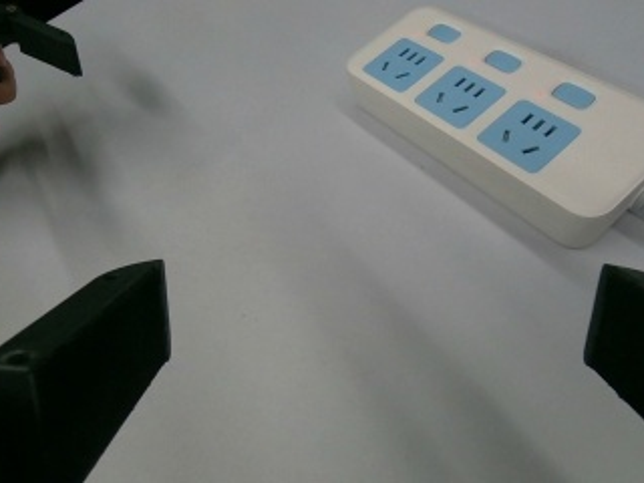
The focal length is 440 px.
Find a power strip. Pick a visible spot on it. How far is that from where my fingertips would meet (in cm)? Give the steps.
Where the fingertips would meet: at (365, 275), depth ~ 11.2 cm
Power strip: at (516, 115), depth ~ 20.6 cm
Forward = object depth - fingertip depth = 20.6 - 11.2 = 9.4 cm
Right of the fingertips ~ 7.9 cm
Down from the fingertips ~ -6.9 cm
Total distance = sqrt(forward**2 + right**2 + down**2) = sqrt(9.4**2 + 7.9**2 + (-6.9)**2) = 14.1 cm
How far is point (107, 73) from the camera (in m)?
0.37
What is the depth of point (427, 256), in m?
0.22
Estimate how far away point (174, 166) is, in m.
0.29
